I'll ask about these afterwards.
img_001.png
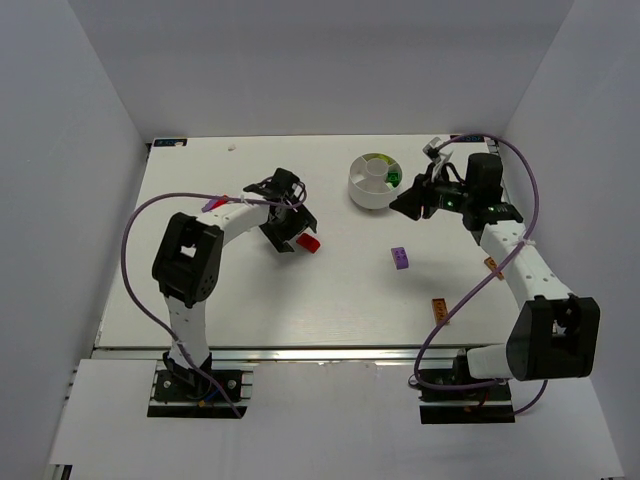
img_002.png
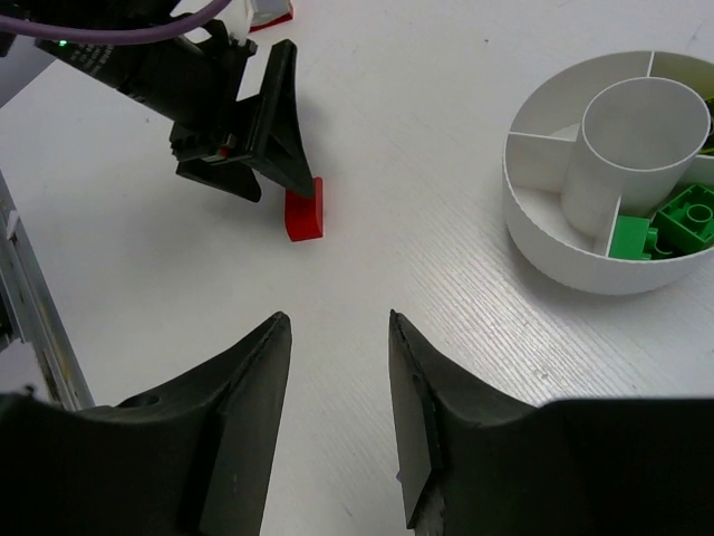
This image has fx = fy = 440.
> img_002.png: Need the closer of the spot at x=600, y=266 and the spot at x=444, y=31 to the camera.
the spot at x=600, y=266
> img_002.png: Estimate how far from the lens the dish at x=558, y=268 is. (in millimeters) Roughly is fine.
about 295mm
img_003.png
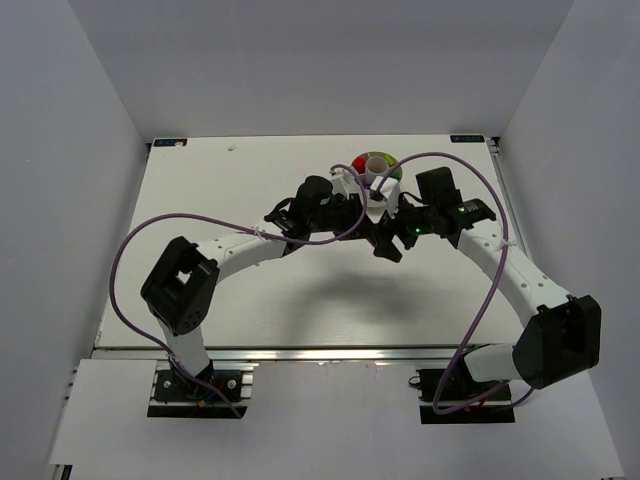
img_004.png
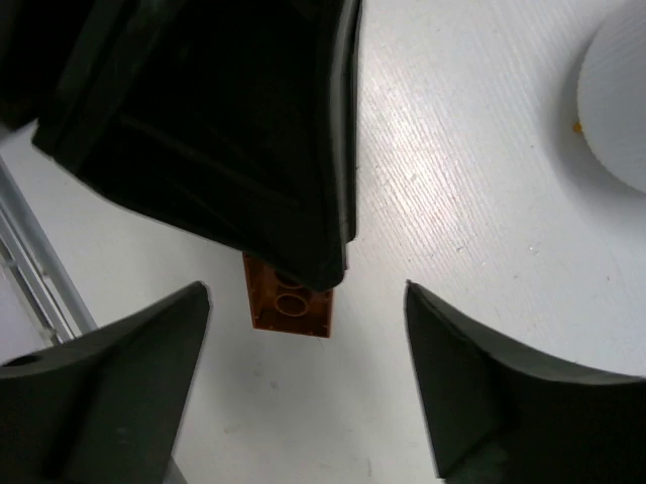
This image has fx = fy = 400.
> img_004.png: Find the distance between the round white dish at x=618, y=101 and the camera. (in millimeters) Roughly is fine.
about 224mm
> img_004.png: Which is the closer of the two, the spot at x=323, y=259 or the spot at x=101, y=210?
the spot at x=323, y=259
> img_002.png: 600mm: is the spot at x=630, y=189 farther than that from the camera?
no
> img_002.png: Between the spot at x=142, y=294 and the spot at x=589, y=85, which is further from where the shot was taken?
the spot at x=142, y=294
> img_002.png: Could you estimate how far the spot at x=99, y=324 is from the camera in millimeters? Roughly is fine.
about 460mm
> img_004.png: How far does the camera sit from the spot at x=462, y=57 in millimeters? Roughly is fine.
about 286mm
